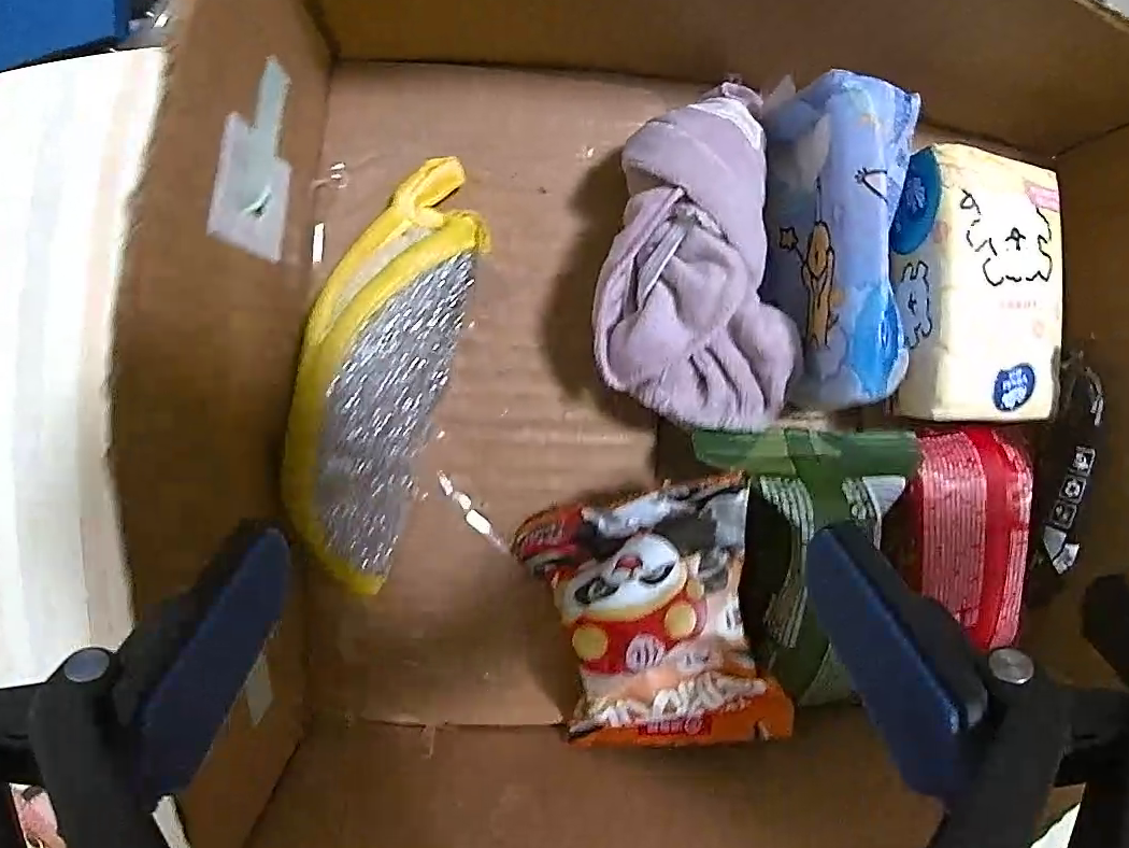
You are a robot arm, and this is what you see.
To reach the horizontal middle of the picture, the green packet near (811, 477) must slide left.
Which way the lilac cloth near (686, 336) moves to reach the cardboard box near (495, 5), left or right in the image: left.
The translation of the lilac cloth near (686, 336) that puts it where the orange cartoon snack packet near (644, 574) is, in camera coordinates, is 13 mm left, 67 mm down and 13 mm back.
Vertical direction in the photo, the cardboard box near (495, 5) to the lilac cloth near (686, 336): down.
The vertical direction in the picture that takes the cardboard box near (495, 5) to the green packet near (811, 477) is down.
